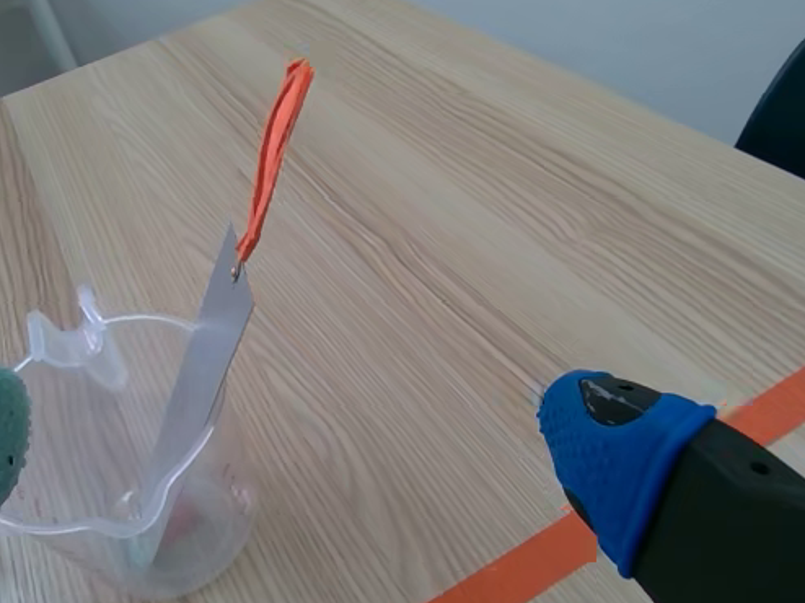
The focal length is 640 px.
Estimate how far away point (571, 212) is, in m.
0.39
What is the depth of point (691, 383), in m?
0.29
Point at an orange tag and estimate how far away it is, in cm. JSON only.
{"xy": [300, 74], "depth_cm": 16.4}
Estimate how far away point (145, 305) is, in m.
0.39
